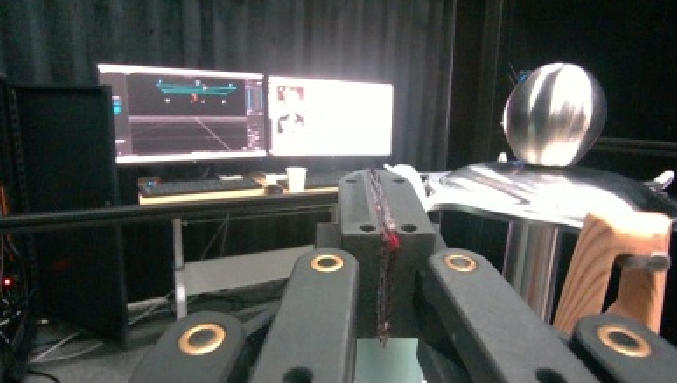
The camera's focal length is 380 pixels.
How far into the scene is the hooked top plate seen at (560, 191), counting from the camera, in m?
The depth is 0.11 m.
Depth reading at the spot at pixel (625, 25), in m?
It's about 1.08 m away.
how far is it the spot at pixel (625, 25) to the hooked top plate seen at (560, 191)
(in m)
1.31 m
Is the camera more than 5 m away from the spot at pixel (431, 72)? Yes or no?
No.
